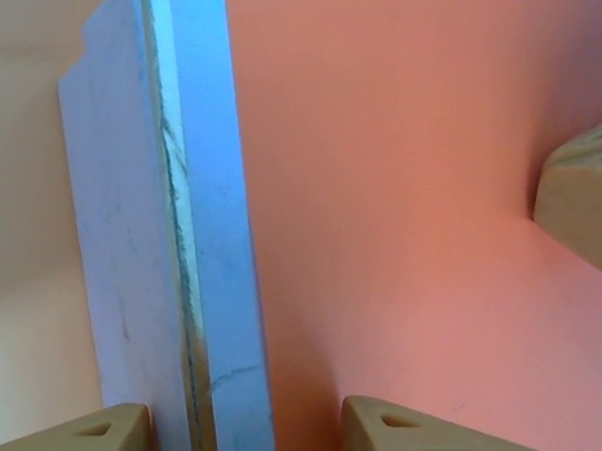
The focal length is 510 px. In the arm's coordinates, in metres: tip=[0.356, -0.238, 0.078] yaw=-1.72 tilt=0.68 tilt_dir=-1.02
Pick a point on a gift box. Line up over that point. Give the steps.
Gift box: pixel (168, 255)
Where the gripper would land: (241, 420)
Gap right in the image ~ -0.020 m
Gap up in the image ~ 0.032 m
Image right, in the arm's axes = (cos(yaw), sin(yaw)) = (cos(-1.72), sin(-1.72)) = (-0.149, -0.989)
Image up, in the arm's axes = (-sin(yaw), cos(yaw)) = (0.989, -0.149)
Move = gap right * image right + gap up * image up = -0.020 * (-0.149, -0.989) + 0.032 * (0.989, -0.149) = (0.035, 0.015) m
Goal = tip + move = (0.356, -0.238) + (0.035, 0.015) = (0.391, -0.223) m
Length of the move = sqrt(0.035**2 + 0.015**2) = 0.038 m
Lined up before the move (within 0.02 m)? 0.038 >= 0.02, so no
